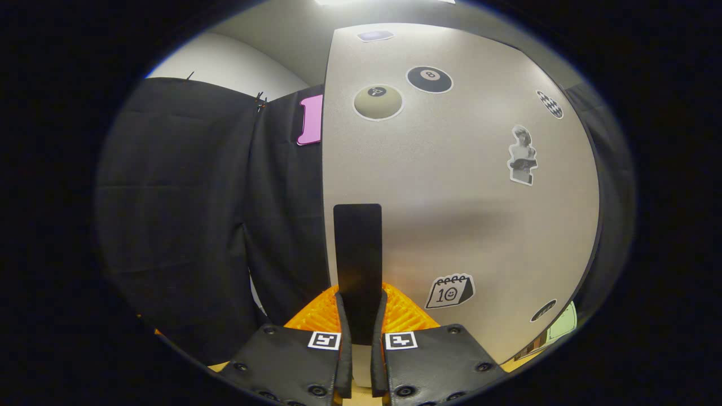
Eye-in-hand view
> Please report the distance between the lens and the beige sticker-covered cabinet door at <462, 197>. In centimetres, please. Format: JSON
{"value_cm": 12.9}
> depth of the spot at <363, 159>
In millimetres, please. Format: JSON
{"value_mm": 150}
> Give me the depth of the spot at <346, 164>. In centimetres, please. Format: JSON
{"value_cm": 15.4}
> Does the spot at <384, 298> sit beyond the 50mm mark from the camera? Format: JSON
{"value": true}
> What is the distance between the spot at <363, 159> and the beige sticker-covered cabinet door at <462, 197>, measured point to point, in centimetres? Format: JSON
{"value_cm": 9.1}
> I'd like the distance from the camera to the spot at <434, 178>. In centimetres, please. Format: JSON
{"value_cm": 13.5}
